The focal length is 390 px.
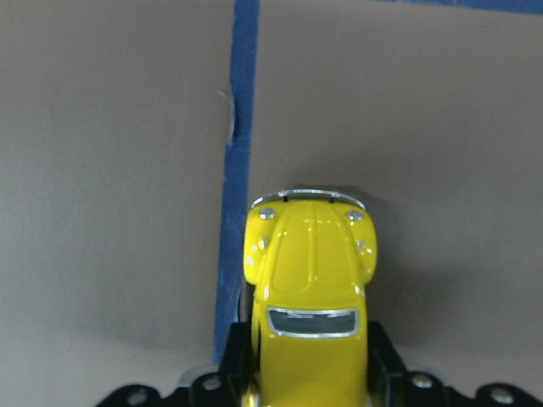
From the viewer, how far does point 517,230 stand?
6.34 inches

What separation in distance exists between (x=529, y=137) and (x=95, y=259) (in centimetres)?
18.1

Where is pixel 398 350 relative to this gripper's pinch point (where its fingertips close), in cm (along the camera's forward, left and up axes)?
(0.3, -3.9, -0.3)

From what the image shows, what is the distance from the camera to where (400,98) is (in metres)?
0.156

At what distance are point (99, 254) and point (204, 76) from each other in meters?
0.082

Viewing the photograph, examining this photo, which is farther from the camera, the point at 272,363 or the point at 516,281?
the point at 516,281

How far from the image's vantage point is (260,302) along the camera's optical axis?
12.7 centimetres

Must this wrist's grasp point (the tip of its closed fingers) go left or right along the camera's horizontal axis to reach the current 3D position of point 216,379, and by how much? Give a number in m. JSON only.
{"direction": "left", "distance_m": 0.028}

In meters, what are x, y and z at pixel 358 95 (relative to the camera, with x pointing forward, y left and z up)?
(0.155, -0.033, 0.043)

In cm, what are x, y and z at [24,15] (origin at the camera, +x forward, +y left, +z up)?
(14.9, 9.5, 7.2)

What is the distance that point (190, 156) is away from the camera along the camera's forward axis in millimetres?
155

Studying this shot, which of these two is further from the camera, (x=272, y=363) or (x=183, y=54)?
(x=183, y=54)

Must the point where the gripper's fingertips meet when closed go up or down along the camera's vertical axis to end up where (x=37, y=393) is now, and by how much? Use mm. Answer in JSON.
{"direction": "down", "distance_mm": 20}

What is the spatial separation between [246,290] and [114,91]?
0.093 meters

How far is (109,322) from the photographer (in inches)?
6.28

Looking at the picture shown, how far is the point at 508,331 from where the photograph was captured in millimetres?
164

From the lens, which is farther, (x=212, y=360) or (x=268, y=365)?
(x=212, y=360)

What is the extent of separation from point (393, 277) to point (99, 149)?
0.128m

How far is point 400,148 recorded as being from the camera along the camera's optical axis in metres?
0.157

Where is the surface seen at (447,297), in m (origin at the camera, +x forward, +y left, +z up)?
(0.163, -0.072, -0.038)

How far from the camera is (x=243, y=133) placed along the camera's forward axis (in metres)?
0.155

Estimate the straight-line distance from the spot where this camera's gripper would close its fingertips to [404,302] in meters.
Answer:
0.045

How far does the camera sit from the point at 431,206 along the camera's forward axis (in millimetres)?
159

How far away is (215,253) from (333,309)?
0.056 metres

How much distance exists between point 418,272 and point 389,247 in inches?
0.64
